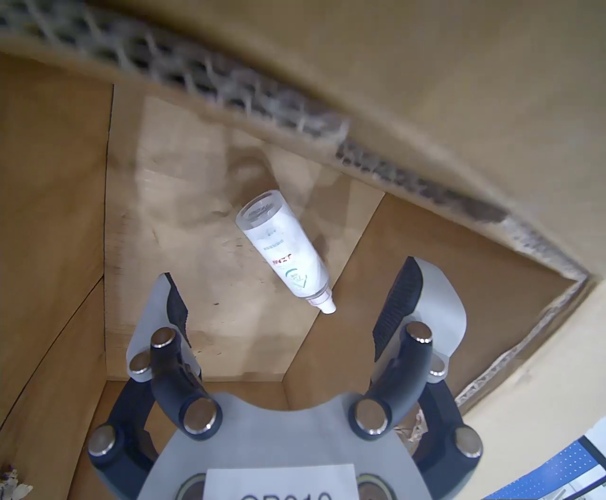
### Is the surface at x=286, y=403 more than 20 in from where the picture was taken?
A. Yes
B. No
B

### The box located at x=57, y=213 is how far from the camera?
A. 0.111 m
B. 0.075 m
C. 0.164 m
A

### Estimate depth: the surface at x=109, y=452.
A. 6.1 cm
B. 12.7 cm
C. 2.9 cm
A

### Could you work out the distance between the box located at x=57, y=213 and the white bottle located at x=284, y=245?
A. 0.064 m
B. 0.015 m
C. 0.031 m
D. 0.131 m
D

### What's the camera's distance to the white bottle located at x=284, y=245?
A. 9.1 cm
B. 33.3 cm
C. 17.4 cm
C

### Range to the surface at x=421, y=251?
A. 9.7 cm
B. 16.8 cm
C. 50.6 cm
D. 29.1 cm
B

